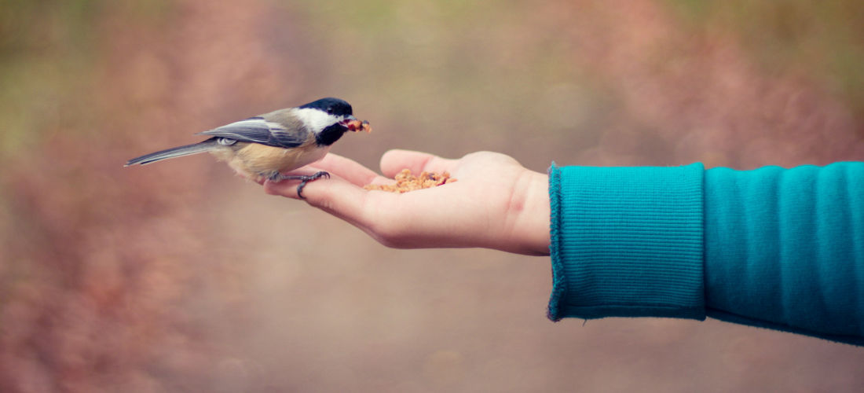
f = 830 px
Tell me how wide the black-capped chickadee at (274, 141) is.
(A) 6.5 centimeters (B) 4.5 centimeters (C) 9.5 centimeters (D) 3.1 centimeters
(B) 4.5 centimeters
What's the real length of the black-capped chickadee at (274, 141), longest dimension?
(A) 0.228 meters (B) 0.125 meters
(B) 0.125 meters
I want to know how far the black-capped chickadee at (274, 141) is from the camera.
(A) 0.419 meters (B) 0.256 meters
(A) 0.419 meters
